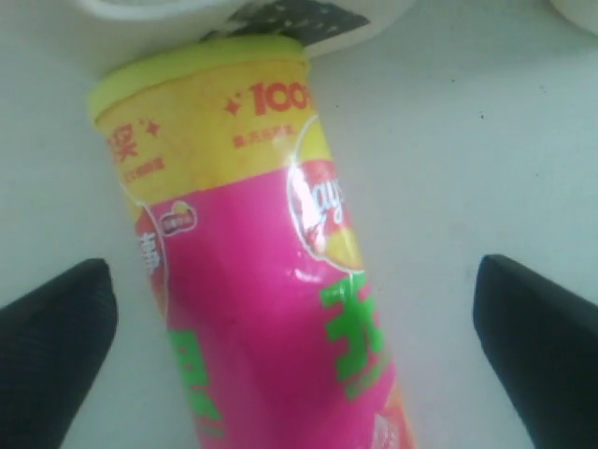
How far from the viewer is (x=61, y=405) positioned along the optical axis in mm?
92

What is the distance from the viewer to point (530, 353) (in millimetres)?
88

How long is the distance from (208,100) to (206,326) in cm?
6.2

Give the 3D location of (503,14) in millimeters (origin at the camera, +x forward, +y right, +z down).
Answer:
(209, 93, -85)

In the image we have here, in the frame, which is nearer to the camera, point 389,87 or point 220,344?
point 220,344

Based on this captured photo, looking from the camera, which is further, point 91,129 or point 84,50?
point 91,129

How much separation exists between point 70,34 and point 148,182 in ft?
0.139

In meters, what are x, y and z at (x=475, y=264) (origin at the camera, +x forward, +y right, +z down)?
(0.200, 0.077, 0.026)

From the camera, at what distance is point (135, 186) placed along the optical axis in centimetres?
12.8

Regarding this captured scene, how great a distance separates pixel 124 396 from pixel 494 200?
0.174 meters

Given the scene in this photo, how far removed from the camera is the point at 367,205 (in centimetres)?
19.7

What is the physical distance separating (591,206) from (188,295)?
0.597 feet

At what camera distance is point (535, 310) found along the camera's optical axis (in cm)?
9.4

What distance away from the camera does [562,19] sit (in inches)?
8.22

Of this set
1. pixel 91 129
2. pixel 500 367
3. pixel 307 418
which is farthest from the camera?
pixel 91 129

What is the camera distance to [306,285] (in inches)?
4.97

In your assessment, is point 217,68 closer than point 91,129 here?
Yes

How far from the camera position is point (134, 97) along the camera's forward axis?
126 mm

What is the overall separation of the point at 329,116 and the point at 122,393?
14.0 cm

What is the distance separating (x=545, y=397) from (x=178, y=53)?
113mm

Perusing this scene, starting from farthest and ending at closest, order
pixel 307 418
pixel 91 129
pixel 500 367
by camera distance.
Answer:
pixel 91 129
pixel 307 418
pixel 500 367

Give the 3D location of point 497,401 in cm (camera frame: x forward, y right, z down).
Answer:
(10.2, 4.4, 4.4)

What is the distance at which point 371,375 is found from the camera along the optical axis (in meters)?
0.132
